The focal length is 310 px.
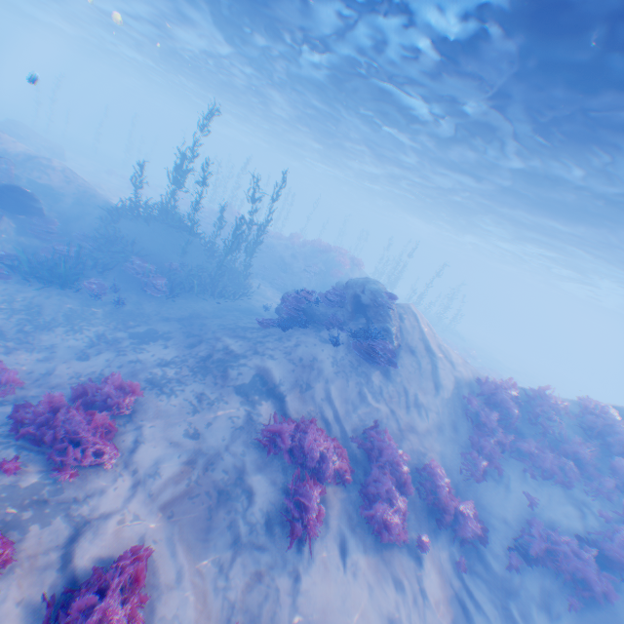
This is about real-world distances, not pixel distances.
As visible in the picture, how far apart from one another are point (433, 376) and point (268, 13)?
16.5m

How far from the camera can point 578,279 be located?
36.9 metres

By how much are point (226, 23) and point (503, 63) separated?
13966mm

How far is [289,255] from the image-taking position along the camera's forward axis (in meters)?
26.1

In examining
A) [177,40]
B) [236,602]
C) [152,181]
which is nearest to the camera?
[236,602]

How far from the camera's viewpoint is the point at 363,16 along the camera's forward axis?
10570 mm

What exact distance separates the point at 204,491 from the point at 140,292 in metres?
10.9

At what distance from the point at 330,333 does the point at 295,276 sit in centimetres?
1239

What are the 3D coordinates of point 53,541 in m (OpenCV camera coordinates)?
(-4.06, 3.60, 4.89)

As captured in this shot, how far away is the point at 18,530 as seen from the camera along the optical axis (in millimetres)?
4723

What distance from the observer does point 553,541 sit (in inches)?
356

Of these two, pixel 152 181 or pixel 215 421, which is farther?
pixel 152 181

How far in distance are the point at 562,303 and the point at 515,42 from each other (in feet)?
286

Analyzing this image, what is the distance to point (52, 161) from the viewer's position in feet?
57.0

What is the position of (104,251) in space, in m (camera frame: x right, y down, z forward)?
(-10.42, -3.06, 15.69)

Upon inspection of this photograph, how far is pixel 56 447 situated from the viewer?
20.3 feet

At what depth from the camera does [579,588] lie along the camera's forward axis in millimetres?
8164

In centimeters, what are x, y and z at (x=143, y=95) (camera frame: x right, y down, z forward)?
(-3615, -4663, 6706)

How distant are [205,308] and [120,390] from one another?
702cm

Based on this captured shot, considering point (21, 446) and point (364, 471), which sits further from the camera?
point (364, 471)

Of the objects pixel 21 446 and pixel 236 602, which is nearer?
pixel 236 602

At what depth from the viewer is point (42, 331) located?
11.2 metres

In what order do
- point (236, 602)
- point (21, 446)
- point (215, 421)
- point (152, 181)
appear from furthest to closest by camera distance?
1. point (152, 181)
2. point (215, 421)
3. point (21, 446)
4. point (236, 602)
